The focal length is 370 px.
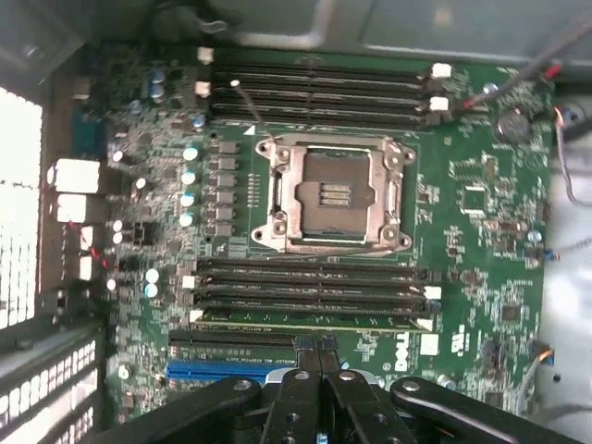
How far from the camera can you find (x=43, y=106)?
0.640 ft

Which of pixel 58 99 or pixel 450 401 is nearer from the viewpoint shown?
pixel 450 401

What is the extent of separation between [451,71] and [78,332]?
11.07 inches

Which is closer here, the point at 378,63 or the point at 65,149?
the point at 65,149

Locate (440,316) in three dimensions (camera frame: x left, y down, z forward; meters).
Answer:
(-0.096, 0.060, 0.240)

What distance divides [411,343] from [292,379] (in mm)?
162

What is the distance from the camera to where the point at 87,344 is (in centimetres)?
21.3

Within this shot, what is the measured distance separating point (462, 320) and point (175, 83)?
0.243m

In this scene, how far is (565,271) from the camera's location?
24.3 centimetres

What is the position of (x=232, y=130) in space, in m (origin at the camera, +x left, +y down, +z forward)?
(0.040, -0.061, 0.233)

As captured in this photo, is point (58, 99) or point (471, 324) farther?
point (471, 324)

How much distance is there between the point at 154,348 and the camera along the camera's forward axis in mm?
235

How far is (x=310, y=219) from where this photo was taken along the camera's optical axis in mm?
233

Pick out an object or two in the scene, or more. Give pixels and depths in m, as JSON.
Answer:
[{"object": "processor socket", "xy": [333, 194], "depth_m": 0.234}, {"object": "pale green strip", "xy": [310, 324], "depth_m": 0.235}, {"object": "green motherboard", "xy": [481, 232], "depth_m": 0.240}]

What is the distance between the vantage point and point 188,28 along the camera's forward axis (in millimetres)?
218

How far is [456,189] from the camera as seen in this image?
23.9cm

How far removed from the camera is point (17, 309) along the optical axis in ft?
0.599

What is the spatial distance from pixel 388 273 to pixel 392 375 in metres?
0.069
